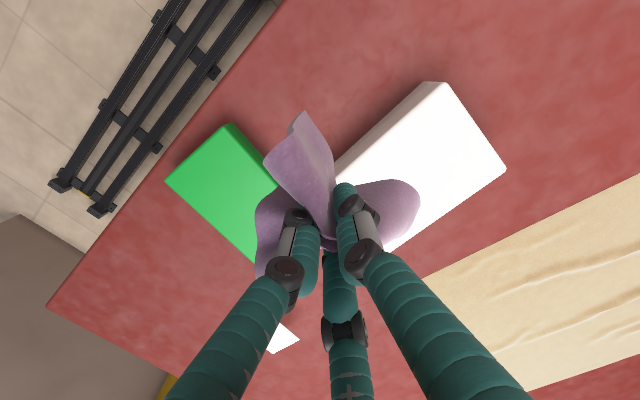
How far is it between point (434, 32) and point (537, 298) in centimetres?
65.6

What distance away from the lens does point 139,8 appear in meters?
1.012

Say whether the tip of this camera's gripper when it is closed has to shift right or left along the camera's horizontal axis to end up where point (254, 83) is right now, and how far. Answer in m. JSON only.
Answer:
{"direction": "left", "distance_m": 0.118}

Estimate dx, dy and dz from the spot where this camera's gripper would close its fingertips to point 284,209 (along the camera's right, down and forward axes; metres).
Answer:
(-0.032, -0.001, 0.021)

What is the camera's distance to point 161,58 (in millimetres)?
1085

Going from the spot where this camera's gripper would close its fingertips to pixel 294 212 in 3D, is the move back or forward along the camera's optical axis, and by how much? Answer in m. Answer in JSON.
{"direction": "back", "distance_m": 0.032}

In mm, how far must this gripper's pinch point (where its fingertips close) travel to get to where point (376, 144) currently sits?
257

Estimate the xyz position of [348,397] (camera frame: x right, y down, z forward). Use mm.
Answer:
(10, 68, 89)

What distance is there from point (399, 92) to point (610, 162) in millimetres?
428

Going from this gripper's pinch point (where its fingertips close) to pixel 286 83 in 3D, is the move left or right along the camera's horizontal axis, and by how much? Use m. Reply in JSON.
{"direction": "left", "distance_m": 0.064}

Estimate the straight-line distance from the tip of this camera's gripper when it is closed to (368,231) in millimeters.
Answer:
60

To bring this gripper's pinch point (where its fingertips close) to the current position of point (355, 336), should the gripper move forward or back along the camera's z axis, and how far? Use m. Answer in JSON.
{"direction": "back", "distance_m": 0.063}

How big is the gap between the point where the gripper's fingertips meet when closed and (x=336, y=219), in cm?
2.8

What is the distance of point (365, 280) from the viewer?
0.086m

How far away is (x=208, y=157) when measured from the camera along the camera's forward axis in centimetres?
44.7

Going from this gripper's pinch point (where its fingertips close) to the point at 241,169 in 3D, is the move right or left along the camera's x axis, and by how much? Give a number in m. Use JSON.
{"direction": "left", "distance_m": 0.144}

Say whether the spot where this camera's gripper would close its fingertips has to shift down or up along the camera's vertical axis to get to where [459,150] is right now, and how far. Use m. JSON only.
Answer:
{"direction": "up", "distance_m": 0.083}

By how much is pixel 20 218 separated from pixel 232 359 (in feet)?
6.859

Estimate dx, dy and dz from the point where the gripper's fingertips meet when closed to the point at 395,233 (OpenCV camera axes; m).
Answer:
(0.042, 0.014, 0.001)

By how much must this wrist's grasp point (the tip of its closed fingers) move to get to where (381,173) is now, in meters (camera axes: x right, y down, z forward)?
(0.091, -0.050, 0.245)
